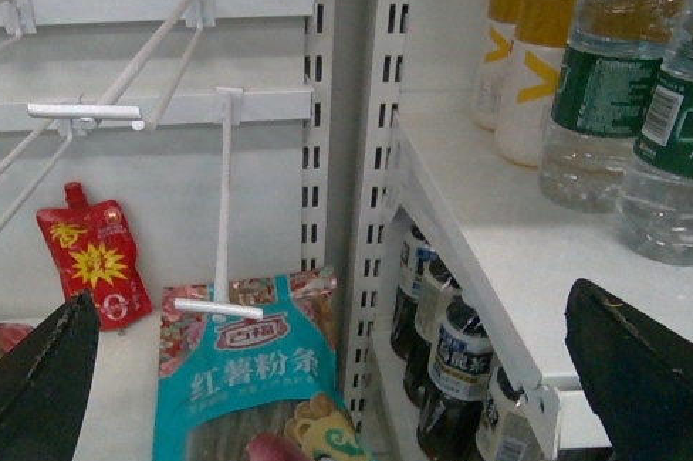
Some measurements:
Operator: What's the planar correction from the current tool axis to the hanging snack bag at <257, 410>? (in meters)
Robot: To center the hanging snack bag at <257, 410> on the tool axis, the gripper moves 0.026 m left and 0.351 m down.
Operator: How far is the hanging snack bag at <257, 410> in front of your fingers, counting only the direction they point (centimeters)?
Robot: 25.7 cm along the approach axis.
